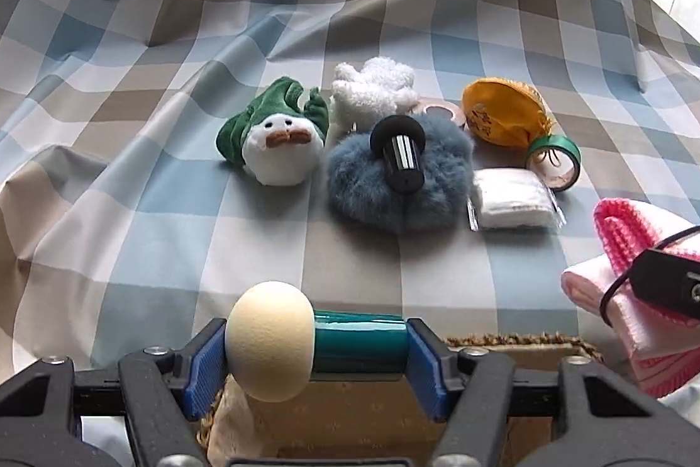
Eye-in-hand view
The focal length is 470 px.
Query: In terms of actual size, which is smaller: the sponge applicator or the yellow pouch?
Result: the sponge applicator
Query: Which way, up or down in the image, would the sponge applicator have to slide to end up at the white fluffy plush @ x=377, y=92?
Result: up
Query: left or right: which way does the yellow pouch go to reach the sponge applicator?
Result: left
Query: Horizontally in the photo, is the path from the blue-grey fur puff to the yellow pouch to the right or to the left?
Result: right
